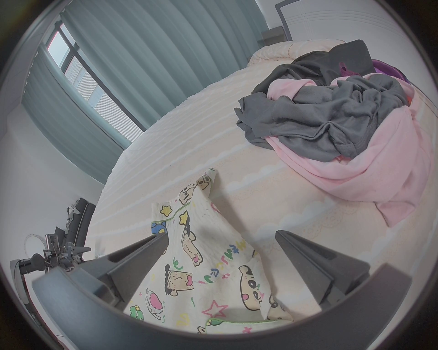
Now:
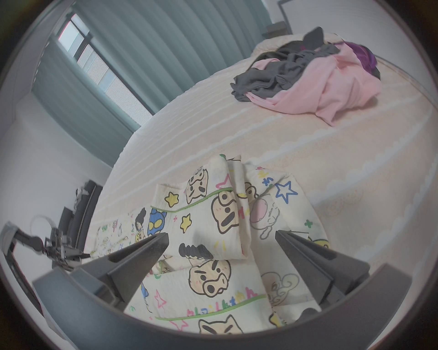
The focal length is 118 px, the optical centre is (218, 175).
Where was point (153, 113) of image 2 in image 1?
[144, 129]
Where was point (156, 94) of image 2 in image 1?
[146, 110]
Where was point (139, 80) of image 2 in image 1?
[128, 94]
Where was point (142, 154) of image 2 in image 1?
[127, 197]
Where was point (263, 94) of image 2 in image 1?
[300, 151]
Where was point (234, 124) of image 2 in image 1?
[254, 204]
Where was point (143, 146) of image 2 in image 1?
[129, 183]
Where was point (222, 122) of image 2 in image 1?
[230, 189]
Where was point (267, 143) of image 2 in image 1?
hidden
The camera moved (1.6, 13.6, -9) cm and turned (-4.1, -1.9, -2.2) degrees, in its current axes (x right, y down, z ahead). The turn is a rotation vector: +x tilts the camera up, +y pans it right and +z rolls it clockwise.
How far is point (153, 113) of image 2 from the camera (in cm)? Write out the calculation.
Match in image 1: (144, 129)
Lens distortion: too large to triangulate
Depth ~ 139.4 cm
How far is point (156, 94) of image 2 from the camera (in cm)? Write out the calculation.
Match in image 1: (146, 110)
Lens distortion: too large to triangulate
Depth ~ 115.9 cm
